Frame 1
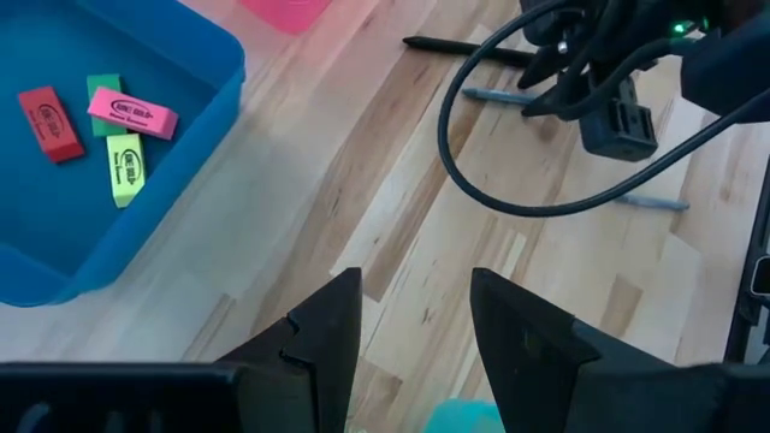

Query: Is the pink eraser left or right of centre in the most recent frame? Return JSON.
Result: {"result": "left"}
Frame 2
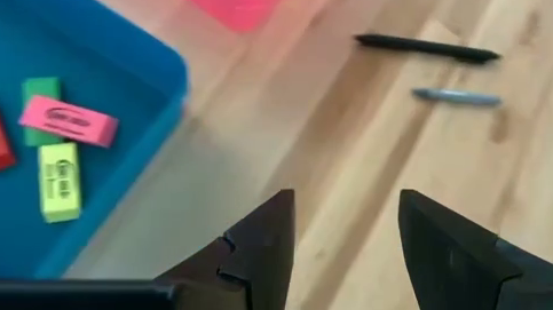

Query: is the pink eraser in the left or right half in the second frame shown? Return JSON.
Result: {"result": "left"}
